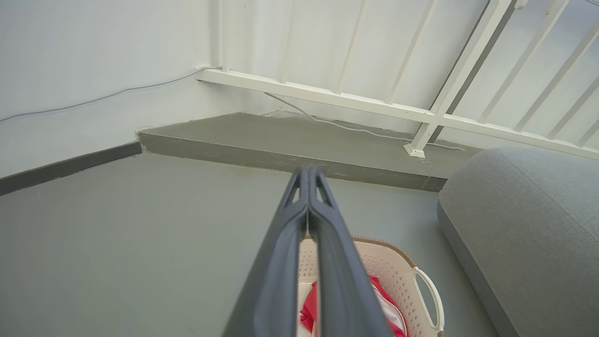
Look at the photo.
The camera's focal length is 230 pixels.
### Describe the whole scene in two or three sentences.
A dark gray gripper points over a smooth gray floor, with a cream basket holding red and white fabric beneath it. A rounded gray upholstered piece sits on the right. Behind, a white railing stands on a low gray ledge, and thin cables run along the white wall and the ledge.

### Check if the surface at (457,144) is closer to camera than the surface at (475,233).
No.

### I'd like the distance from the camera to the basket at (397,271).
465 millimetres.

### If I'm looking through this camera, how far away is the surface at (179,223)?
556 millimetres.

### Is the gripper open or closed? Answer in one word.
Closed

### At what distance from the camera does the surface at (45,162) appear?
543 millimetres.

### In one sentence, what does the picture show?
It shows a gripper above a light-colored basket with red and white cloth in it, on a gray floor near a white railing and a gray padded piece of furniture.

